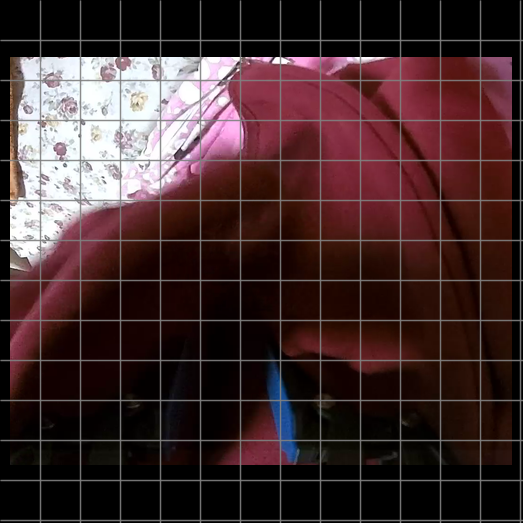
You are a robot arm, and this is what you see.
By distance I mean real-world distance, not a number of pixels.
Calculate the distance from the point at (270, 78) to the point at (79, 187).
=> 38.9 centimetres.
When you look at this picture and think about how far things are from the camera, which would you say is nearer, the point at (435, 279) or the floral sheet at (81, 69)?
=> The point at (435, 279).
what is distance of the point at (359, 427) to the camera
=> 6.6 centimetres.
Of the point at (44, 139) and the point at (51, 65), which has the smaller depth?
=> The point at (51, 65).
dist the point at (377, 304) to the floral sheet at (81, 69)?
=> 35.8 centimetres.
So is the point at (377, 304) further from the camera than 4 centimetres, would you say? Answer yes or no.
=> Yes.
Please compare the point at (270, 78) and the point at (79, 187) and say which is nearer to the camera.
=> The point at (270, 78).
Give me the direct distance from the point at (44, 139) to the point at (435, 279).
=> 45.8 centimetres.
